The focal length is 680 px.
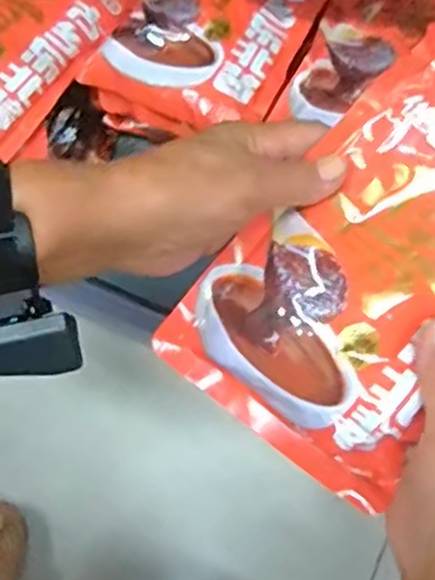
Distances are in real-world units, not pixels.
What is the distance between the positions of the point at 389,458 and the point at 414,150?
6.64 inches

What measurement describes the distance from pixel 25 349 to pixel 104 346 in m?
0.366

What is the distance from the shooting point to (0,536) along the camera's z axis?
2.098 feet

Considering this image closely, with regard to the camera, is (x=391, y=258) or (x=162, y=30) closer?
(x=391, y=258)

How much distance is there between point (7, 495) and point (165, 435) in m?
0.165

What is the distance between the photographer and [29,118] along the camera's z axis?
0.571 m

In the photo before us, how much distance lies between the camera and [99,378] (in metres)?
0.702

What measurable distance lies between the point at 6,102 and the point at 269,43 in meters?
0.220

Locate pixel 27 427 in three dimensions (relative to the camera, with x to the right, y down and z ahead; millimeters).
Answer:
(-190, 139, 692)

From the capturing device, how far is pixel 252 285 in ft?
1.268

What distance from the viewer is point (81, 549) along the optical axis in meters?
0.684

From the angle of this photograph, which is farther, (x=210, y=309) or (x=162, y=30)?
(x=162, y=30)

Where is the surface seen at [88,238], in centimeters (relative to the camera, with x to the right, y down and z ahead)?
(-6.0, -2.4, 32.2)

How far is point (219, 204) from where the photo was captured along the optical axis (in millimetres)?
332

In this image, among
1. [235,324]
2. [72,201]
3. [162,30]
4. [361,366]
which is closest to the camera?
[72,201]

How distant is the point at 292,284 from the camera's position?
14.66 inches

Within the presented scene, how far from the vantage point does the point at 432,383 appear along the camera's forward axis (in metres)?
0.334

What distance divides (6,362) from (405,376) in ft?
0.665

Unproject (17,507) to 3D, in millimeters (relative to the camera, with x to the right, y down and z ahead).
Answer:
(-197, 215, 680)

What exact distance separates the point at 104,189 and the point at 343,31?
12.46 inches

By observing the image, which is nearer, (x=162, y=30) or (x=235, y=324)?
(x=235, y=324)

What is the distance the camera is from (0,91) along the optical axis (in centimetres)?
56.1

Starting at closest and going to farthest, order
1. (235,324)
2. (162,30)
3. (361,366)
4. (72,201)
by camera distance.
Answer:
(72,201), (361,366), (235,324), (162,30)
